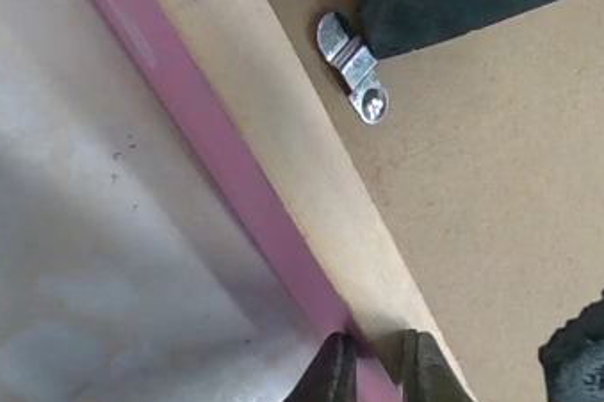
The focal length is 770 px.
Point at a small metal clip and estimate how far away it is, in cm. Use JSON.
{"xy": [355, 64], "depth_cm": 14.1}
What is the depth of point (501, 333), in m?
0.191
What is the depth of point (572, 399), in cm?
8.9
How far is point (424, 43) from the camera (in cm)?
14.1
